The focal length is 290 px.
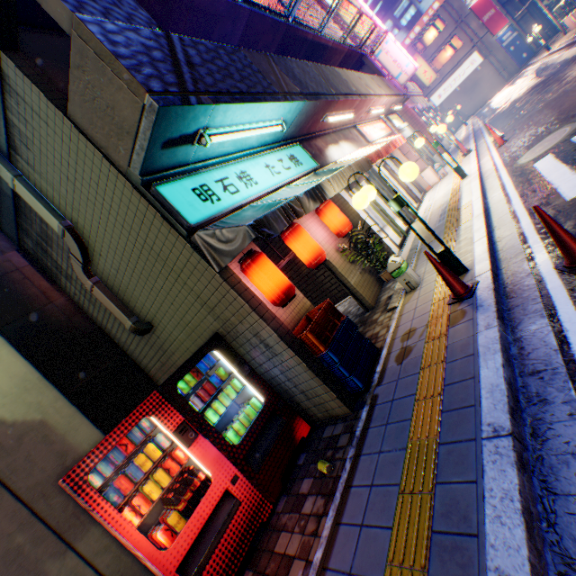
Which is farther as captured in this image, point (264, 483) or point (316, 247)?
point (316, 247)

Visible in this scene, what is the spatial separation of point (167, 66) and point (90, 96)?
973 mm

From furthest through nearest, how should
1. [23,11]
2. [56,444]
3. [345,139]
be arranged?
[345,139]
[23,11]
[56,444]

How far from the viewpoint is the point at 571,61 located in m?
13.7

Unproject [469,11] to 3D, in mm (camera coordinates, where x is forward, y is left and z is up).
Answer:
(33062, -20819, 31771)

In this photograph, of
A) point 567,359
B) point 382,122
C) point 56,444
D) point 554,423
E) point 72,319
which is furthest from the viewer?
point 382,122

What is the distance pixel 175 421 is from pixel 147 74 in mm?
3928

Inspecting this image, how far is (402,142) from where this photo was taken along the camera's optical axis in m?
10.7

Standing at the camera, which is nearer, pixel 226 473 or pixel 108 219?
pixel 226 473

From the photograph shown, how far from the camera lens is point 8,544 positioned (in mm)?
2887

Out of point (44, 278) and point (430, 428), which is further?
point (44, 278)

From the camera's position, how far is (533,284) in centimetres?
356

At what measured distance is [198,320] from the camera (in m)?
4.61

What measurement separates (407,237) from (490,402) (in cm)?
797

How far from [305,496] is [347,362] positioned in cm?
175

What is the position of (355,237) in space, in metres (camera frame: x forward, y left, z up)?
(7.32, -1.73, 1.29)

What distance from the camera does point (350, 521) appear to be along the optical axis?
8.53ft

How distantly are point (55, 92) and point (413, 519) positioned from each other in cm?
612

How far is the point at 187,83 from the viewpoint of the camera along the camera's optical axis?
11.5ft

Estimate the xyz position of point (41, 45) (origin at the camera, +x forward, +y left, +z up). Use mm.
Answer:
(4262, 3642, 3589)

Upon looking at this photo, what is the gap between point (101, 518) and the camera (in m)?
2.99

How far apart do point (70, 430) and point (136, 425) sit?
87 centimetres

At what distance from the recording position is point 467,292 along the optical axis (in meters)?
4.07
